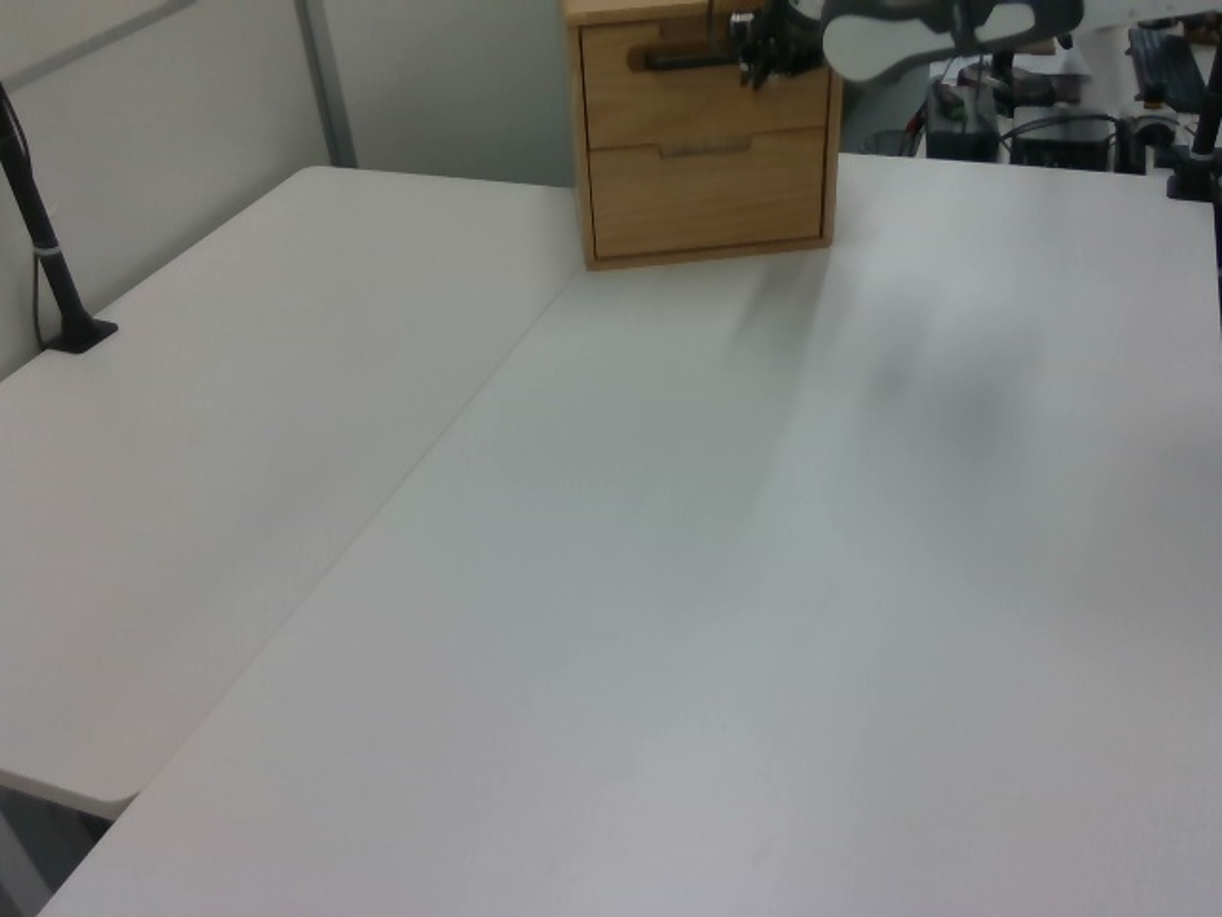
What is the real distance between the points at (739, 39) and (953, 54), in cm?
34.1
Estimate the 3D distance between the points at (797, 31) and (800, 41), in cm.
1.7
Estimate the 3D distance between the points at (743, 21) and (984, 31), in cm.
36.2
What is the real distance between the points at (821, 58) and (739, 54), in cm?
9.5
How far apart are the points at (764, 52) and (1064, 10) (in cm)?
42.8
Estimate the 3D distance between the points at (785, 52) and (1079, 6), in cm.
41.8
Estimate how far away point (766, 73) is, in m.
1.385
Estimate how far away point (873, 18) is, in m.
1.074
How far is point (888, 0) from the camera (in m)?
1.069
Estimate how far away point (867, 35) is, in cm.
108.3
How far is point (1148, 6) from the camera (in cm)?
95.8
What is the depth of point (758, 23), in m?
1.302
